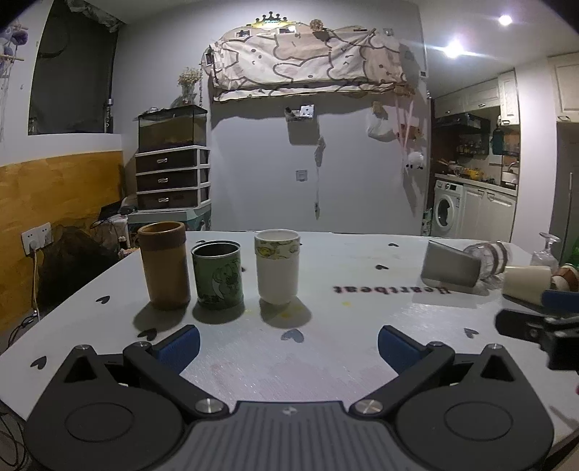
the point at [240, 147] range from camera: 123 cm.
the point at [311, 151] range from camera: 123 cm.
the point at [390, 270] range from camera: 52 cm.
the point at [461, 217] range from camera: 239 cm.
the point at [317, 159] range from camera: 124 cm.
